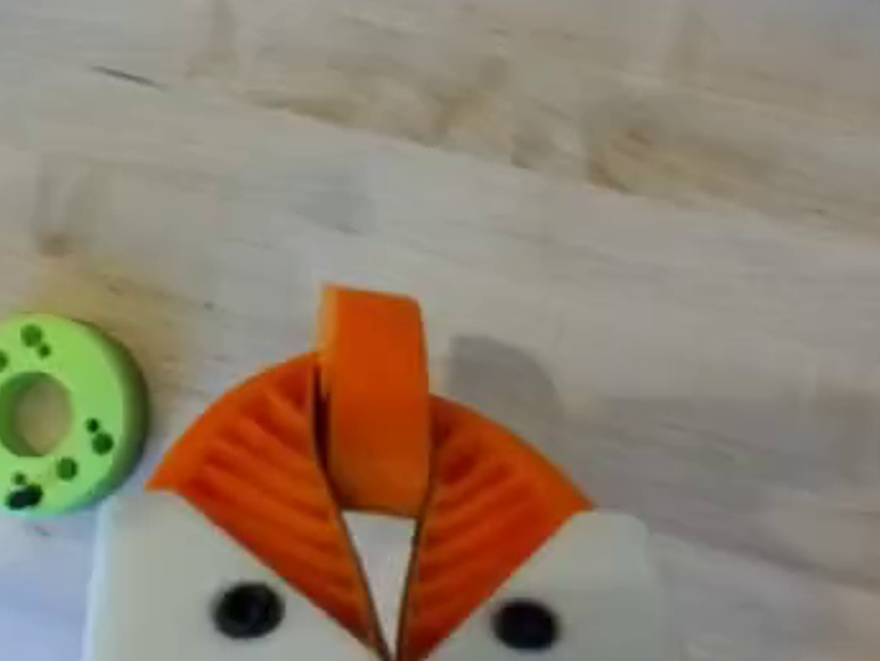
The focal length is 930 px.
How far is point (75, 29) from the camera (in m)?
0.438
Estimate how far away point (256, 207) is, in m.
0.422
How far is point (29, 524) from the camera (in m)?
0.422
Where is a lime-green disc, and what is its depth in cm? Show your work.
Pixel: (42, 345)
Edge pixels: (43, 315), (43, 514)
Size in the image = 514 - 315 = 199 px
Real size ≈ 8.7 cm
Distance = focal length · real size / size in the image = 930 · 8.7 / 199 = 40.7 cm
